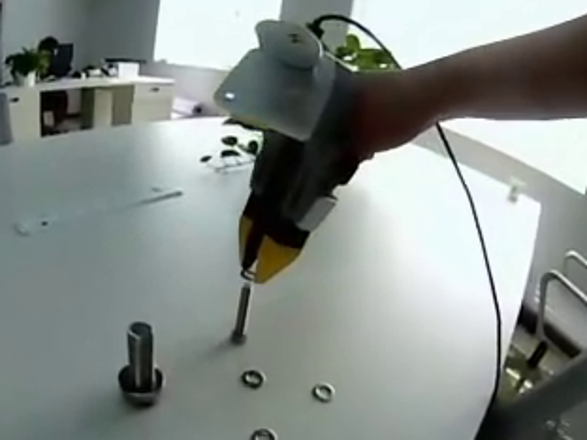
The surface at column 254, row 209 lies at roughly 33.1 cm from the camera.
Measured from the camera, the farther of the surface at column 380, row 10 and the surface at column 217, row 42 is the surface at column 217, row 42.
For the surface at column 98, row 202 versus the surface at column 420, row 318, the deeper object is the surface at column 98, row 202.
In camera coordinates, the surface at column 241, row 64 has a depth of 25.1 cm.
